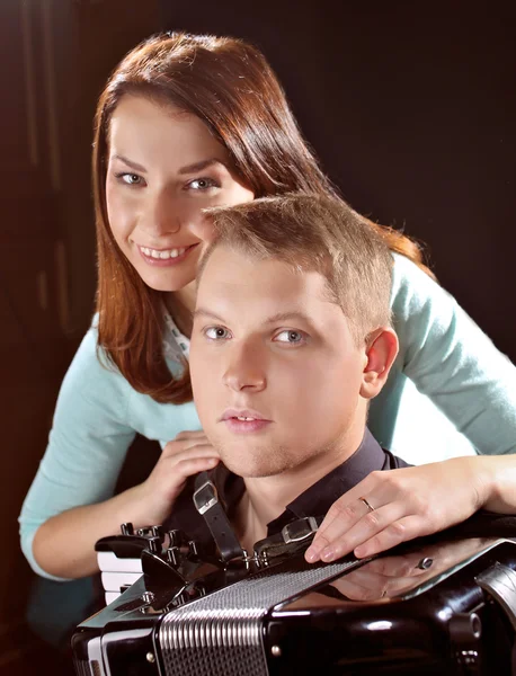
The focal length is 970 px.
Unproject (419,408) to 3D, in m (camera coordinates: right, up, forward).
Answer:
(0.20, -0.09, 1.23)

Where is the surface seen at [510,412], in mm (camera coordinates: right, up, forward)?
(310, -92, 1188)

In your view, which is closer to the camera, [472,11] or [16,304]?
[472,11]

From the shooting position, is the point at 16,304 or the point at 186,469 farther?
the point at 16,304

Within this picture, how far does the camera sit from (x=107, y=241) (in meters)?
1.27

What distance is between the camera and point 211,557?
3.33ft

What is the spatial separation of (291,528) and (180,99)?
516 millimetres

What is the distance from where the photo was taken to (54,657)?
52.9 inches

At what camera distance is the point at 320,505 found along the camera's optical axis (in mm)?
1018

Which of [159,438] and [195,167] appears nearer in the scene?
[195,167]

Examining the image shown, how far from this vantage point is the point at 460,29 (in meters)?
1.18

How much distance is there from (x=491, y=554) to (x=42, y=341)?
2.60ft

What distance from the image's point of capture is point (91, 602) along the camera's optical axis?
1387mm

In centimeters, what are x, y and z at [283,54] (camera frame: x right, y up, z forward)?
(3, 36, 123)

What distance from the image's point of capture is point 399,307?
119 cm

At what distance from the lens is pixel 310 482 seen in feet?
3.39

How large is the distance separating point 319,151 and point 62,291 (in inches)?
17.2

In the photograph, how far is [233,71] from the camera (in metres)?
1.18

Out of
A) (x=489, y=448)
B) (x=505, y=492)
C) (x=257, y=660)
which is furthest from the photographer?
(x=489, y=448)

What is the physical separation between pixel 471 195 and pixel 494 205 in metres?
0.03

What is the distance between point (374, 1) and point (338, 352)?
490 millimetres

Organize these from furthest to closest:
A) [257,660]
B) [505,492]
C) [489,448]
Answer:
[489,448] > [505,492] > [257,660]

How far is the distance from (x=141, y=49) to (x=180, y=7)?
8 cm
